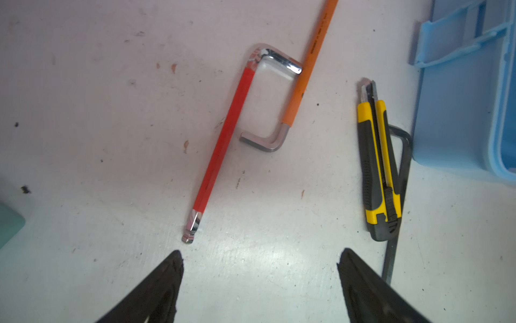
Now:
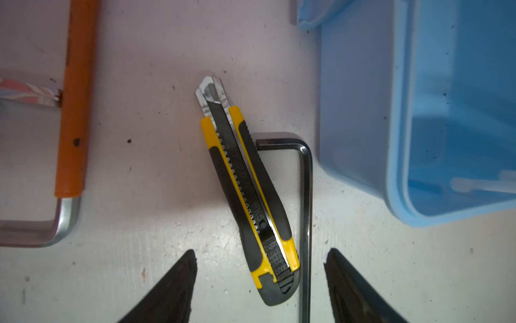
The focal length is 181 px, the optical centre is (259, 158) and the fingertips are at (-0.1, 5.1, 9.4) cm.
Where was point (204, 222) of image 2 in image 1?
[342, 170]
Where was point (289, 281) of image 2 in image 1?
[394, 224]
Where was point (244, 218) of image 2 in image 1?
[376, 168]
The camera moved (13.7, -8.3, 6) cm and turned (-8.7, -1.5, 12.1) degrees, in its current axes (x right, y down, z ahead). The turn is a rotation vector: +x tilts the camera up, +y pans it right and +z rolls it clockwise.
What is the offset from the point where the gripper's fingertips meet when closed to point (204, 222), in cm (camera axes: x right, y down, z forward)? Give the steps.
Same point in image 1: (342, 170)
Lens distortion: small
Without the rotation = (342, 170) rotated by (8.7, 1.5, -12.1) degrees = (346, 124)
Disparity in x = 346 − 204 = 142 px
Pixels from centre = 346 − 259 = 87 px
Depth = (focal length × move right − pixels from centre × move ahead) ÷ disparity = (181 × 13.7 − 87 × 6) ÷ 142 = (2479.7 − 522) ÷ 142 = 1957.7 ÷ 142 = 13.8 cm
Right of the camera ≈ -4.3 cm
Down from the camera ≈ 4.6 cm
From the fingertips = (right, down, depth) − fingertips = (-4.3, 4.6, 13.8) − (-0.1, 5.1, 9.4) = (-4.2, -0.5, 4.4) cm
Between the fingers? no
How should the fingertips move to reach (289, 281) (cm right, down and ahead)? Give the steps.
Same point in image 1: (394, 224)
Lens distortion: small
Without the rotation = (394, 224) rotated by (8.7, 1.5, -12.1) degrees = (405, 166)
Disparity in x = 405 − 289 = 116 px
Pixels from centre = 405 − 259 = 146 px
Depth = (focal length × move right − pixels from centre × move ahead) ÷ disparity = (181 × 13.7 − 146 × 6) ÷ 116 = (2479.7 − 876) ÷ 116 = 1603.7 ÷ 116 = 13.8 cm
Right of the camera ≈ 2.3 cm
Down from the camera ≈ 8.8 cm
From the fingertips = (right, down, depth) − fingertips = (2.3, 8.8, 13.8) − (-0.1, 5.1, 9.4) = (2.4, 3.7, 4.4) cm
Between the fingers? no
